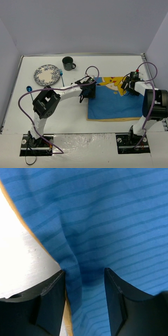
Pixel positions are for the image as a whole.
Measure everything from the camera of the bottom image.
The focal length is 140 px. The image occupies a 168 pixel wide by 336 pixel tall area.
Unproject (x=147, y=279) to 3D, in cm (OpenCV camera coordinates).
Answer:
(7.9, 3.4, 16.4)

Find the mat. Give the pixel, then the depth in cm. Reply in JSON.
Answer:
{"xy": [138, 220], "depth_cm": 13.9}

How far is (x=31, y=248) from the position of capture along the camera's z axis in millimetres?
132

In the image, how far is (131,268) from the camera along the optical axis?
0.16 meters

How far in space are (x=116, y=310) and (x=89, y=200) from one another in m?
0.10

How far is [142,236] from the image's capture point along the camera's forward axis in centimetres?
14.4

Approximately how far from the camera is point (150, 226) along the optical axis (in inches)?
5.60

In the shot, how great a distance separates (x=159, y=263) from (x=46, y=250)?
0.13 metres

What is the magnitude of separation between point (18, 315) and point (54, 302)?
0.140 feet

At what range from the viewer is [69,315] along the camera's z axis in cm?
15.6

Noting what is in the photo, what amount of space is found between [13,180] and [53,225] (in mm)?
45

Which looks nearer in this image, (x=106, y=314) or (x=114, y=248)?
(x=114, y=248)

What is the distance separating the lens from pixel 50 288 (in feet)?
0.29

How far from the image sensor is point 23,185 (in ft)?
0.37

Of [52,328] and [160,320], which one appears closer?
[160,320]

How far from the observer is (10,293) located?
14.5 cm

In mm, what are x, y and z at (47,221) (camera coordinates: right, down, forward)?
(-32, -27, 123)

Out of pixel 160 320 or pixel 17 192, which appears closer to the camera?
pixel 160 320
